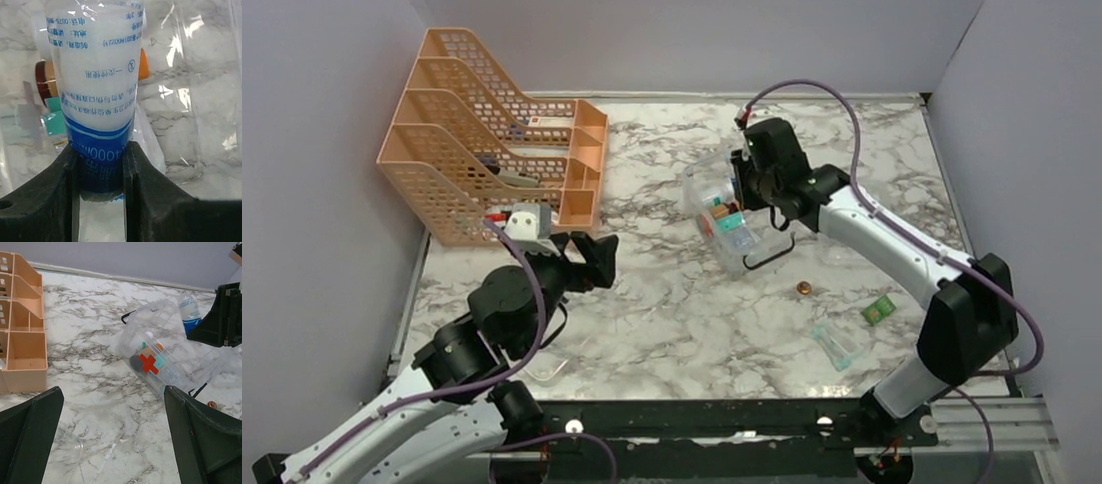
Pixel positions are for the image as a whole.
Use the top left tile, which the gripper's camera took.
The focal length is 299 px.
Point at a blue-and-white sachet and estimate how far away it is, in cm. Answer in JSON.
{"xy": [95, 70], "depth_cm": 10.3}
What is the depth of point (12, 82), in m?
0.301
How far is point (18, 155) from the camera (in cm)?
30.4
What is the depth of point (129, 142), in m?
0.134
